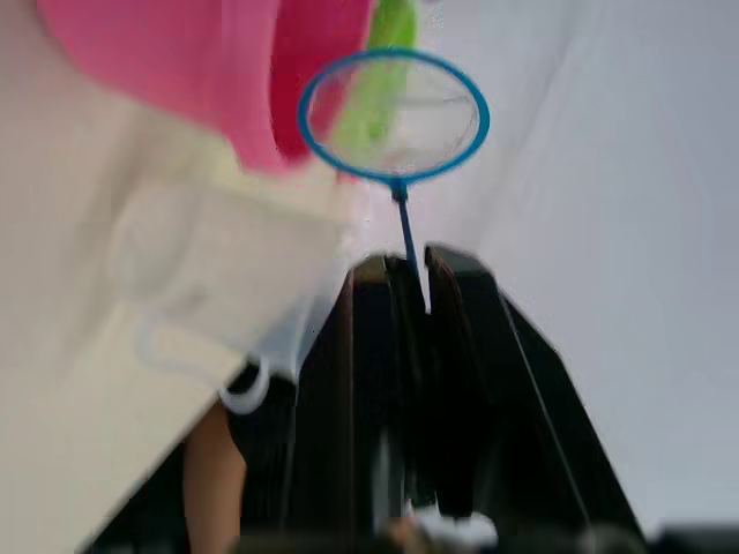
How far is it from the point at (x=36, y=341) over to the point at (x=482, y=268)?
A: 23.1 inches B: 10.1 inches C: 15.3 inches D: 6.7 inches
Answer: B
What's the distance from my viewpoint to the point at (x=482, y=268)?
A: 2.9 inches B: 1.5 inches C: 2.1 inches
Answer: A
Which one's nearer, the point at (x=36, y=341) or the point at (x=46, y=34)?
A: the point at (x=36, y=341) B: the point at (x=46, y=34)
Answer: B
